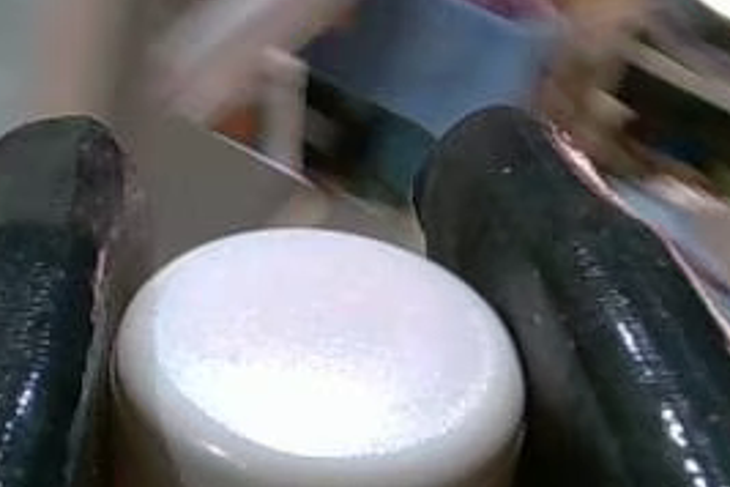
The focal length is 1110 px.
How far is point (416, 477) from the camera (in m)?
0.07
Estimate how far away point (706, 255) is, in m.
1.42
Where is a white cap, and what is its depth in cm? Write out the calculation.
Pixel: (315, 389)
Opposite edges: (115, 450), (512, 463)
Size in pixels = √((512 - 115)² + (463 - 450)²) = 397 px
True size ≈ 2.5 cm
Depth = focal length × true size / size in pixels = 1110 × 2.5 / 397 = 7.0 cm
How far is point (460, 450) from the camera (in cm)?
6.8
